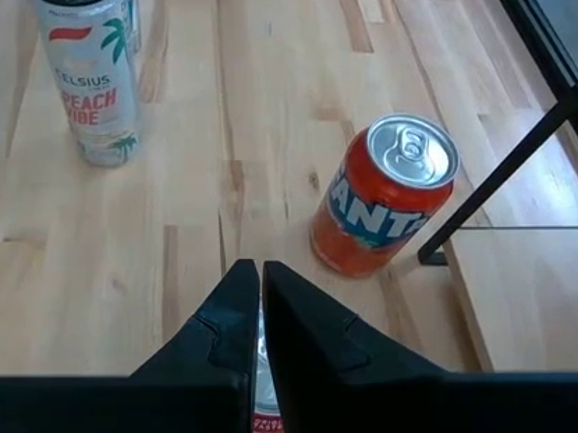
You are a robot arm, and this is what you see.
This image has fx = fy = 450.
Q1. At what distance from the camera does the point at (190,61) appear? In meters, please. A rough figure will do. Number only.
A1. 0.44

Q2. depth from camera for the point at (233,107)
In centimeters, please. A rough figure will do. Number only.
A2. 42

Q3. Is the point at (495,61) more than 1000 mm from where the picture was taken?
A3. No

